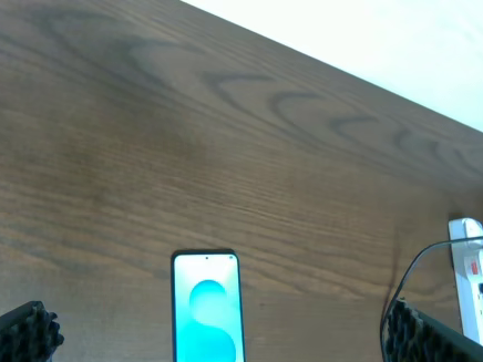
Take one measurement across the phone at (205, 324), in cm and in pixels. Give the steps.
Real size ≈ 7.3 cm
Edge pixels: (173, 325), (242, 323)
Size in the image = √((242 − 173)² + (325 − 323)²) = 69 px
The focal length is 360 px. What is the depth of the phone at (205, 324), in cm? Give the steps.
Distance from the camera = focal length × real size / size in the image = 360 × 7.3 / 69 = 38.1 cm
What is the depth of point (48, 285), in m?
0.315
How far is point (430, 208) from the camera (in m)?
0.583
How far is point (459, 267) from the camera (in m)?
0.559
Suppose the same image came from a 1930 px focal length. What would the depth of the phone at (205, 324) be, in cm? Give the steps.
Distance from the camera = focal length × real size / size in the image = 1930 × 7.3 / 69 = 204.2 cm
